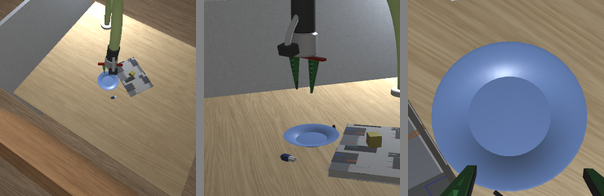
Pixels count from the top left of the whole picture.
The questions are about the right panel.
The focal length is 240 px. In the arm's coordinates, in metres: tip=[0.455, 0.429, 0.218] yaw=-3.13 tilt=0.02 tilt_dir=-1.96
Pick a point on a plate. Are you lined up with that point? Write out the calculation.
Plate: pixel (509, 115)
Going straight down, the gripper lands at: (518, 104)
Offset right in the image ≈ -0.007 m
Offset up in the image ≈ -0.011 m
Image right, in the arm's axes = (cos(yaw), sin(yaw)) = (cos(-3.13), sin(-3.13)) = (-1.000, -0.012)
Image up, in the arm's axes = (-sin(yaw), cos(yaw)) = (0.012, -1.000)
Move = offset right * image right + offset up * image up = -0.007 * (-1.000, -0.012) + (-0.011) * (0.012, -1.000) = (0.007, 0.011) m
Target = tip + move = (0.455, 0.429) + (0.007, 0.011) = (0.462, 0.440) m
Distance to move = sqrt(0.007^2 + 0.011^2) = 0.013 m
Lined up (within 0.02 m)? 0.013 < 0.02, so yes
